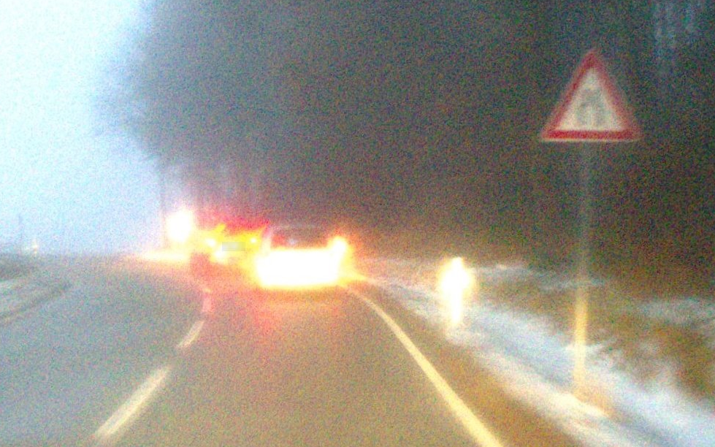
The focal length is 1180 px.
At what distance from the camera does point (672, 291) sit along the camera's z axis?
19.2 metres

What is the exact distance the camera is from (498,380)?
10752 millimetres

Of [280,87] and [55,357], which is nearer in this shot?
[55,357]

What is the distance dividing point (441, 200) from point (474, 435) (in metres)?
30.6

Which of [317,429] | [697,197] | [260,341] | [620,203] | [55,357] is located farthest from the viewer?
[620,203]

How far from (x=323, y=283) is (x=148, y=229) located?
32182 mm

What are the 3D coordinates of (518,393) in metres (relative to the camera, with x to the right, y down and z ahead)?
(1.40, 1.42, 10.38)

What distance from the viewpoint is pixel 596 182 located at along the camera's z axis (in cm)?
2209

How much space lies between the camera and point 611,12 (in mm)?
22463

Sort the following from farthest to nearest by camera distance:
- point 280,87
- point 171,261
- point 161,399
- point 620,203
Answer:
point 171,261
point 280,87
point 620,203
point 161,399

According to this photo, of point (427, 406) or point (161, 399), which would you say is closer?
point (427, 406)

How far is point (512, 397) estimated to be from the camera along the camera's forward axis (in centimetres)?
1019

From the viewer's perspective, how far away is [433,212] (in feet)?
131

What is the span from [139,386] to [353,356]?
10.4 feet

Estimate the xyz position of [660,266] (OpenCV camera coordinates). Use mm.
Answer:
(5058, 686, 19982)

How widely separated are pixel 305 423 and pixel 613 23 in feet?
48.1

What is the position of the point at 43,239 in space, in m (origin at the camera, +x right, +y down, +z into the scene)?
(-8.43, 0.40, 31.32)

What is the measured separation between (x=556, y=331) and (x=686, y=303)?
2.04 m

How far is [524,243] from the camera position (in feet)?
109

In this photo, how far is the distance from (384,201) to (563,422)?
36.3m

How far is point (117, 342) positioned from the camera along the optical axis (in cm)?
1510

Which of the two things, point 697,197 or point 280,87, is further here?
point 280,87

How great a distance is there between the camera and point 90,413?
31.1 ft
